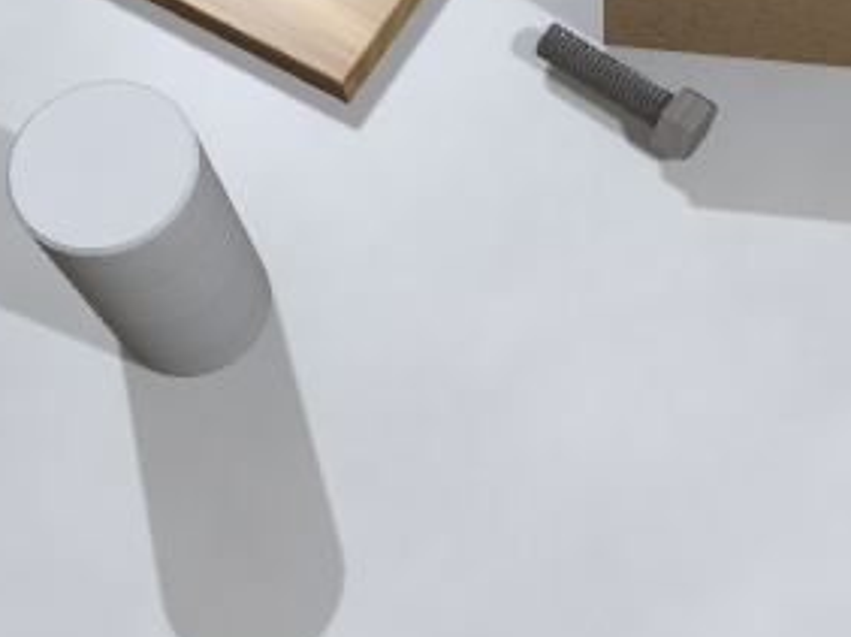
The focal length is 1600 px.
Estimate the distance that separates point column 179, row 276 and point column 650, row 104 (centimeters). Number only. 12.5
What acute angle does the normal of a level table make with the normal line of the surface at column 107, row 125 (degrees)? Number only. 0
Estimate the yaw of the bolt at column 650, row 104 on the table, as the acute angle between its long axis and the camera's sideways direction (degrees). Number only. 37
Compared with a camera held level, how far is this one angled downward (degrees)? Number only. 69
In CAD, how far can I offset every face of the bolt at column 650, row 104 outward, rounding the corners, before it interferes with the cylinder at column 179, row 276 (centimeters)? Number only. 8.5
